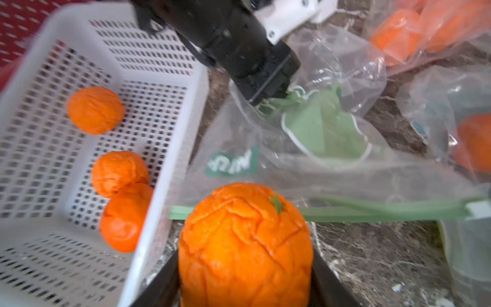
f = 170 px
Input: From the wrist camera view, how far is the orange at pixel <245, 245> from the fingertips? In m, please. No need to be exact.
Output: Around 0.04 m
